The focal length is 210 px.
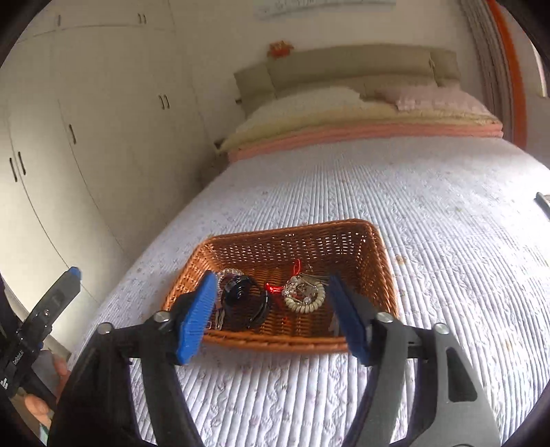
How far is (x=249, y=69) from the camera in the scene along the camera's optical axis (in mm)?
1318

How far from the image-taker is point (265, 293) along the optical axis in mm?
257

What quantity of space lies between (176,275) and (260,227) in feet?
0.689

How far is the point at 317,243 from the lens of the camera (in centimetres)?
31.1

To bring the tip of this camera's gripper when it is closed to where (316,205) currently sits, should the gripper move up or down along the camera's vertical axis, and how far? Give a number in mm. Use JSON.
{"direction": "up", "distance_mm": 79}

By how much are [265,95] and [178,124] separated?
2.432 feet

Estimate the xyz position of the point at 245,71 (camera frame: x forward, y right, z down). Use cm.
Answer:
(133.3, -22.9, -118.6)

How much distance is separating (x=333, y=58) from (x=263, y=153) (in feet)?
3.086

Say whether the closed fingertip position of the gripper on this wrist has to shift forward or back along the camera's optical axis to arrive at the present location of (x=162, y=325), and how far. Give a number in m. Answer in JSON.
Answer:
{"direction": "back", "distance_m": 0.056}

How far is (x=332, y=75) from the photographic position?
47.36 inches

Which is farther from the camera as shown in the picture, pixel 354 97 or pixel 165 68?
pixel 165 68

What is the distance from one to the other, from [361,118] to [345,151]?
269 millimetres

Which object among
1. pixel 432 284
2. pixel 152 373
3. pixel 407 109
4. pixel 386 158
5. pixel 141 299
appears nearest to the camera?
pixel 152 373

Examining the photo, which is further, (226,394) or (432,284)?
(432,284)

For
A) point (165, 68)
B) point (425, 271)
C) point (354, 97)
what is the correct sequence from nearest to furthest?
point (425, 271)
point (354, 97)
point (165, 68)

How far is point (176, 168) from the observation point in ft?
4.873

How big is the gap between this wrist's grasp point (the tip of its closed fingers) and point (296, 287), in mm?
149

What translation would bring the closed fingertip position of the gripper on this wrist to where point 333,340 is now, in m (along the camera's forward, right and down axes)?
(0.033, 0.051, 0.066)

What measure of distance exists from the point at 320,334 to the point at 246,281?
118 millimetres

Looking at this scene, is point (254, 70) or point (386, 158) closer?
point (386, 158)

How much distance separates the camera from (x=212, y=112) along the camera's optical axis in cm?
172.9

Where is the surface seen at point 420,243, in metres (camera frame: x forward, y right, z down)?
(0.296, 0.245, 0.032)

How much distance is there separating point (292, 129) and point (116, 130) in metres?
1.073

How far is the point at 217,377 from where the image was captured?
20.7 centimetres

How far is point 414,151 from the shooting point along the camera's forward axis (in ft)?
2.139

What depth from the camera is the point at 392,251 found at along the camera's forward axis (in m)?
0.305

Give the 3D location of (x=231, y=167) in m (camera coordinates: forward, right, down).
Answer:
(1.033, -0.216, -0.287)
